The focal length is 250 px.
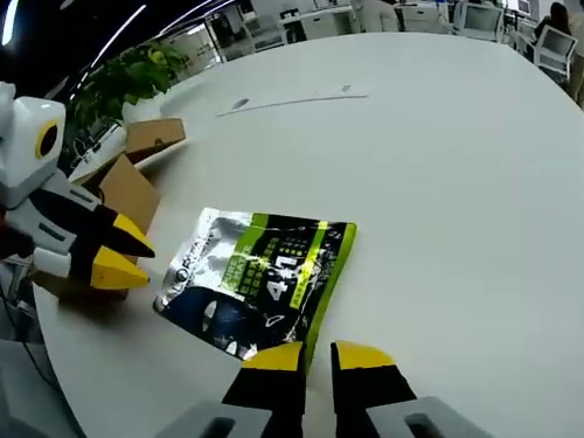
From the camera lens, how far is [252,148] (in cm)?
31.3

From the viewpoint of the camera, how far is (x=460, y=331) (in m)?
0.113

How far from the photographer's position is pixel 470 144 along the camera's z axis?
0.204 metres

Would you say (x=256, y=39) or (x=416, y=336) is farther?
(x=256, y=39)

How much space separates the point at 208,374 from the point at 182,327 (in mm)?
48

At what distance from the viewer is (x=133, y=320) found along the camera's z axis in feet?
0.664

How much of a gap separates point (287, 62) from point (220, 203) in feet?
1.733

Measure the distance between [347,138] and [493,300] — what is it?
21.9 centimetres

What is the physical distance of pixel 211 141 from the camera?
377 mm

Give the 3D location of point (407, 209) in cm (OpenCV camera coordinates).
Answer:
(9.1, -0.8, 18.1)

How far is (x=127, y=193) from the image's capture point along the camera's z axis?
0.849 feet

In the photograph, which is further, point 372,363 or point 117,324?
point 117,324

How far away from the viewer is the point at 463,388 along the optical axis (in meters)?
0.091

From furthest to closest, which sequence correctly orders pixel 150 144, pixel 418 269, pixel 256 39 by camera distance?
pixel 256 39
pixel 150 144
pixel 418 269

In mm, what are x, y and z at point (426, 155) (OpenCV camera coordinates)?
(130, -65, 211)

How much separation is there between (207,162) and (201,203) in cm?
8.7

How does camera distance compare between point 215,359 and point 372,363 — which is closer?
point 372,363

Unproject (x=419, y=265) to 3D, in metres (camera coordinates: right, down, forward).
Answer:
(0.087, 0.031, 0.150)

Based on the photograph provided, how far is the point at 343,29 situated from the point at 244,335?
3.354 meters

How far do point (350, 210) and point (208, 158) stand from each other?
24.0 cm

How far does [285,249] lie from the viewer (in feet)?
0.626

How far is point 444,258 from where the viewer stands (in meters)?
0.146

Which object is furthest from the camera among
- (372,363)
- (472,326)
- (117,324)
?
(117,324)
